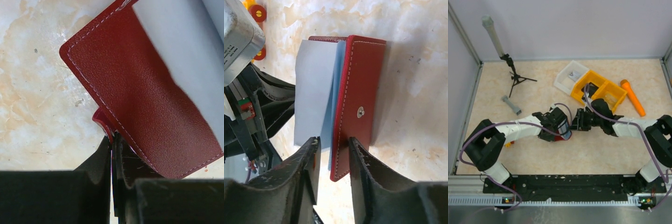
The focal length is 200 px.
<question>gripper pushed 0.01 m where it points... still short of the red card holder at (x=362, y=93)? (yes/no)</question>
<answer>yes</answer>
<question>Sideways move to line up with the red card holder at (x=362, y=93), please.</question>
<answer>Compared with the fingertips, the red card holder at (x=362, y=93) sits off to the side by 0.023 m right.</answer>
